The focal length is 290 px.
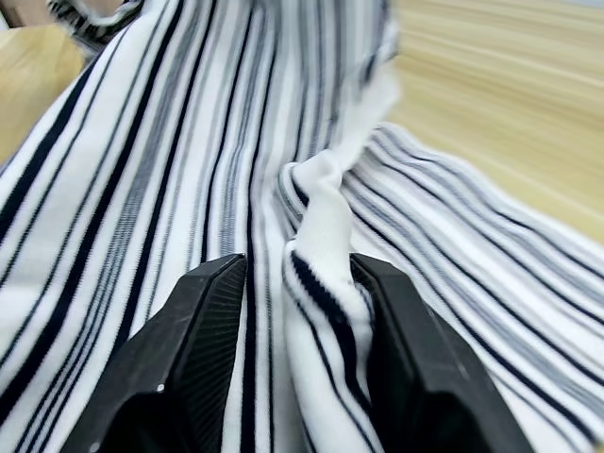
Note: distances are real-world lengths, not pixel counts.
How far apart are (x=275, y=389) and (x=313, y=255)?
0.043 m

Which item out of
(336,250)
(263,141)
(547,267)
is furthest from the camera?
(263,141)

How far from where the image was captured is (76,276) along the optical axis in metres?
0.096

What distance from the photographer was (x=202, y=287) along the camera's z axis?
0.224 feet

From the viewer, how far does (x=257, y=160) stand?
0.469 feet

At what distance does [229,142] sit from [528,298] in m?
0.143

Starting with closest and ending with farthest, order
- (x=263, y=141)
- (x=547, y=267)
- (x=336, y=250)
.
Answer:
(x=336, y=250) < (x=547, y=267) < (x=263, y=141)

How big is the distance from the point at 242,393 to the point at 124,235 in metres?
0.072

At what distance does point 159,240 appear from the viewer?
11.1cm

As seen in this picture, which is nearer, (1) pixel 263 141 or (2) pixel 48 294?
(2) pixel 48 294

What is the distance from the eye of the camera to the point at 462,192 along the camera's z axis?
14.1 cm

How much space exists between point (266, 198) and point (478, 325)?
9.7 centimetres

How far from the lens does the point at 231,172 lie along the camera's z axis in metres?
0.136

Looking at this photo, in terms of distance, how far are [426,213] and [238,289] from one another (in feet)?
0.312

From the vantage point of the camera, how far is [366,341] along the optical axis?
2.54 inches

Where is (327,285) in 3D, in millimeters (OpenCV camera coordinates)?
(7, 11, 71)

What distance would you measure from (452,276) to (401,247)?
23mm

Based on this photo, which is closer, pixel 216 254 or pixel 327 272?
pixel 327 272

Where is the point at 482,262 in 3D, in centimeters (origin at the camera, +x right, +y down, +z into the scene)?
(7.3, 0.8, 11.5)

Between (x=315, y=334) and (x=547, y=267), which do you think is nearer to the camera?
(x=315, y=334)

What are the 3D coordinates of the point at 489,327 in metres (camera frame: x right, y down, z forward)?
(0.066, 0.030, 0.100)

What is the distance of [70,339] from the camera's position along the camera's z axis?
0.286 feet

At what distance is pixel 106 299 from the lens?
0.314ft
